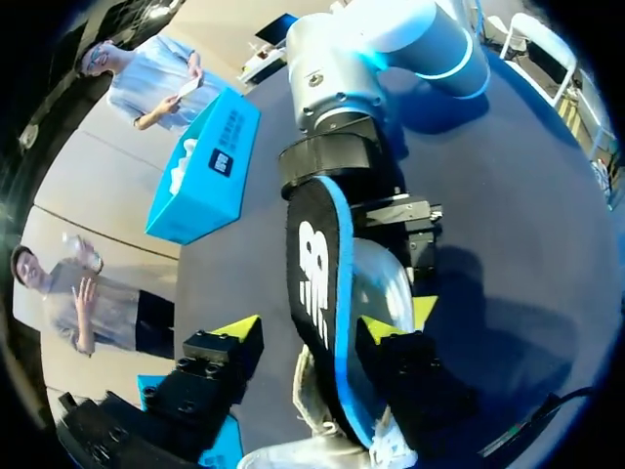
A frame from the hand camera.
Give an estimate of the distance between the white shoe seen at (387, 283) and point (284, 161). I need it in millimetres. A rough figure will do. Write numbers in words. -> One hundred millimetres.
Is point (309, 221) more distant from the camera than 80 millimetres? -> Yes.
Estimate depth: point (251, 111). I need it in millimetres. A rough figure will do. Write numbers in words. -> Four hundred eighty-nine millimetres.
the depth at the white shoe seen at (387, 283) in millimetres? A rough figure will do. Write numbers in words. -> One hundred twenty-six millimetres.
